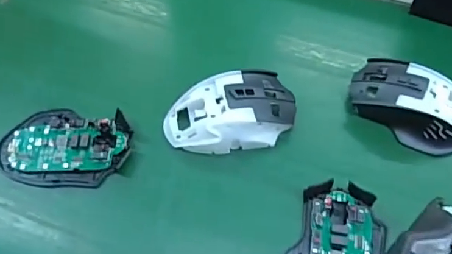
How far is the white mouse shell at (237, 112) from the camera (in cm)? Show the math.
Edge pixels: (163, 123), (295, 102)
True size ≈ 11.9 cm
Apparent size = √((295 − 163)² + (123 − 102)²) = 134 px
Focal length ≈ 460 px
Distance from the camera = focal length × true size ÷ apparent size = 460 × 11.9 ÷ 134 = 40.9 cm
